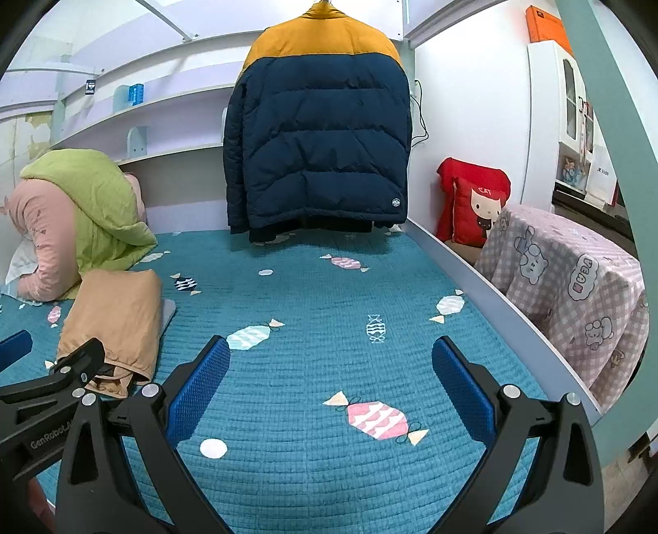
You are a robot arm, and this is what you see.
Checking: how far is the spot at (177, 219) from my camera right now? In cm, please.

102.8 centimetres.

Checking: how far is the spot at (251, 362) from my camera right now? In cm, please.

44.4 centimetres.

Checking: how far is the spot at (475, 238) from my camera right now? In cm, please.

99.9 centimetres.

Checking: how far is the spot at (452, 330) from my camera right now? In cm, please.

51.6 centimetres.

